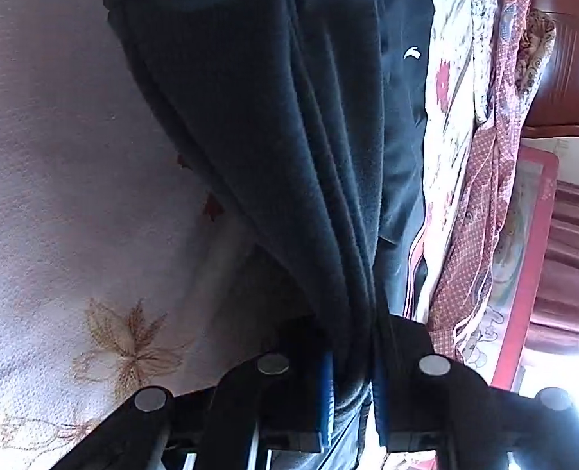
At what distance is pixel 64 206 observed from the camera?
105 millimetres

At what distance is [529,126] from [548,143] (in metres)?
0.188

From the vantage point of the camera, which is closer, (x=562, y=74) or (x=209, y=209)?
(x=209, y=209)

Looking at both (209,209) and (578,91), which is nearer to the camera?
(209,209)

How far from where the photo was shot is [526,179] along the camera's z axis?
5.942ft

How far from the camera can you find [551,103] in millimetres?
1691

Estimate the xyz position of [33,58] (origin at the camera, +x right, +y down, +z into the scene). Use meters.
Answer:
(-0.070, -0.043, 0.081)

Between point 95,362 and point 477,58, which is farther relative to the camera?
point 477,58

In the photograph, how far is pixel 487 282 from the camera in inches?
41.19

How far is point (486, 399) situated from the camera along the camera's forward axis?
63 millimetres

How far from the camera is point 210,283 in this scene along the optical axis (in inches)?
7.03

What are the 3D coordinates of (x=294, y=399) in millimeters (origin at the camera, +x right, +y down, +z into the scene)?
(0, 33, 75)

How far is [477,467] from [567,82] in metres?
2.170

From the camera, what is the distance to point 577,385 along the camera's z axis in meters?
1.808

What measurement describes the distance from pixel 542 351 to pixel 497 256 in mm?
733

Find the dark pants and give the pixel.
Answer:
(259, 72)

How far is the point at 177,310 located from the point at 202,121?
0.109 m

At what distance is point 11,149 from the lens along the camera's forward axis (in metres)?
0.084
